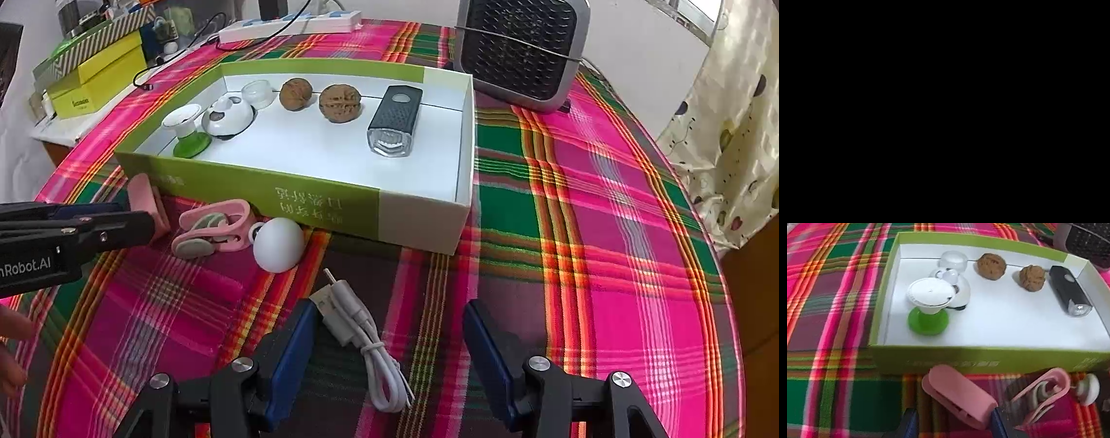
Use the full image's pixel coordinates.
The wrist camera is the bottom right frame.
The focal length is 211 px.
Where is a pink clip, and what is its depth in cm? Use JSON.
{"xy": [960, 396], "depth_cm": 11.8}
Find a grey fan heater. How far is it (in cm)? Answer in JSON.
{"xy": [1093, 226], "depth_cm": 20.7}
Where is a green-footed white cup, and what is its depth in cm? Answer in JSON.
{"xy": [927, 299], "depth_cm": 13.7}
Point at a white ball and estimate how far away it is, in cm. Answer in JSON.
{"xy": [1087, 388], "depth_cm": 13.5}
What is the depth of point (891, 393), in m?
0.137
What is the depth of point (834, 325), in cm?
15.8
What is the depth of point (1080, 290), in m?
0.191
